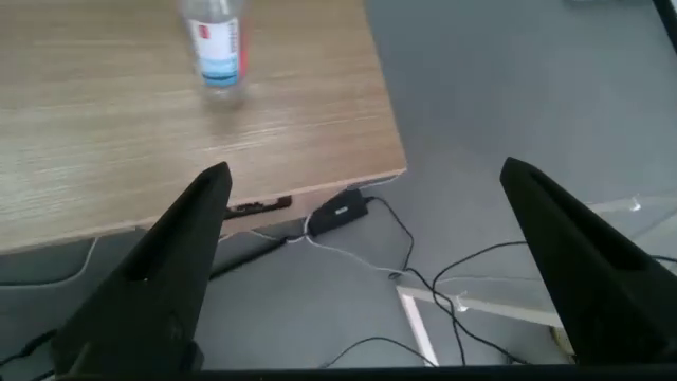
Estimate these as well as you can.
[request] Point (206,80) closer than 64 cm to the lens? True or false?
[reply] true
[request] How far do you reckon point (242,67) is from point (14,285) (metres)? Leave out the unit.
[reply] 0.818
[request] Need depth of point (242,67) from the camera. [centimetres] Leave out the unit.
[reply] 40.5
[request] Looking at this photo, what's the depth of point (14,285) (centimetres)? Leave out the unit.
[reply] 78.0
